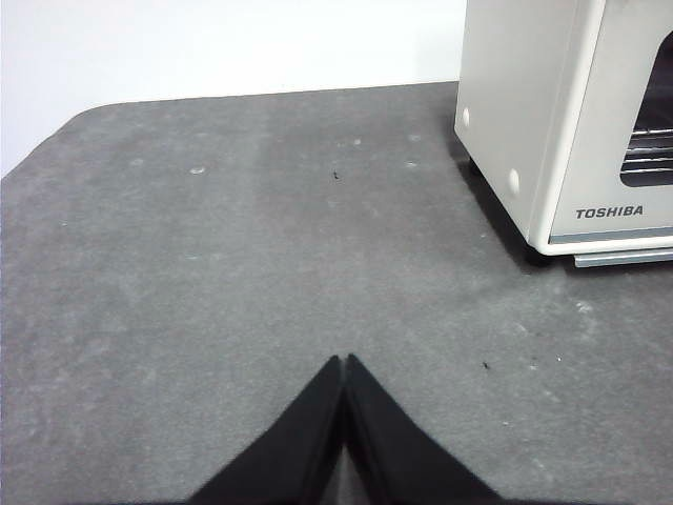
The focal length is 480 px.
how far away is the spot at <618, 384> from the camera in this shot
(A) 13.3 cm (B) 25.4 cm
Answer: B
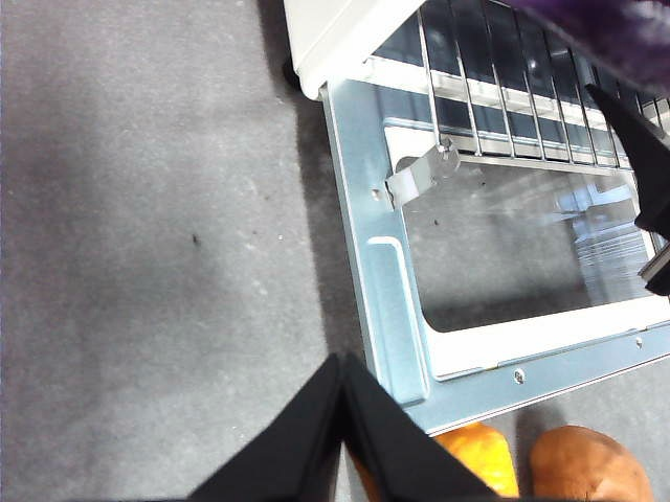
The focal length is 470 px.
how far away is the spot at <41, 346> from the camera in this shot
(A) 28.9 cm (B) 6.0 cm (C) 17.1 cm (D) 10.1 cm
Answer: C
